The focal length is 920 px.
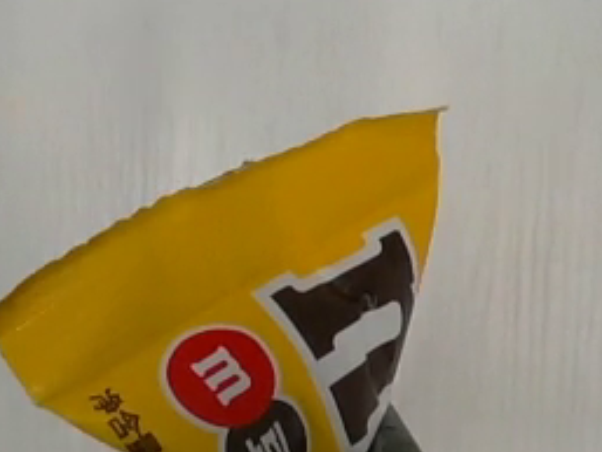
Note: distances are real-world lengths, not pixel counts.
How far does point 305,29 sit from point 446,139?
0.052 m

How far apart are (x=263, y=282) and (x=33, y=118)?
0.195m

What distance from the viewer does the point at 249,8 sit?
0.274 meters

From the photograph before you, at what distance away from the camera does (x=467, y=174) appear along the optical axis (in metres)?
0.266

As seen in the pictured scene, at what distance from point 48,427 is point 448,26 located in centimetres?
16.8

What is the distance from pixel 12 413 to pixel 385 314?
19.8 cm

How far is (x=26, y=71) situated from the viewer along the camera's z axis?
0.280m

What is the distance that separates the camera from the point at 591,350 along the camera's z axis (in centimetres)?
26.0

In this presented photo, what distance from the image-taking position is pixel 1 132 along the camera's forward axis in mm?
281

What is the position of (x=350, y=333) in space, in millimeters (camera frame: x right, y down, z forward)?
(6, 13, 109)

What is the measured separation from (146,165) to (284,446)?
0.179 meters

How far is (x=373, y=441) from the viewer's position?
115 millimetres

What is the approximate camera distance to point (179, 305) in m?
0.101

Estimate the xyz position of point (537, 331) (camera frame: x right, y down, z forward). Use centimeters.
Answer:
(6.9, 3.1, 26.2)

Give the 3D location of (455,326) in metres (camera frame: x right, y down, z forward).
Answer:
(0.045, 0.029, 0.265)

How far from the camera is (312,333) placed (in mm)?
107

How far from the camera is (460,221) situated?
26.5 cm

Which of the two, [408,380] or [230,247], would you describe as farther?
[408,380]
